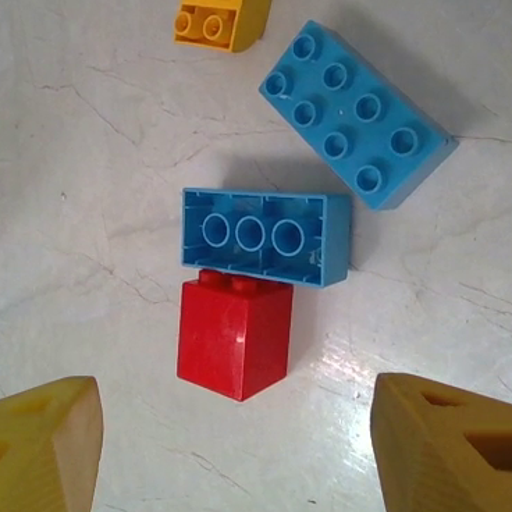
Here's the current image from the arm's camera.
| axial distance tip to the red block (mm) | 90 |
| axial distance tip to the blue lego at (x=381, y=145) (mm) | 97 |
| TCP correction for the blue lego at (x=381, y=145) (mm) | right: 48, then up: 11 |
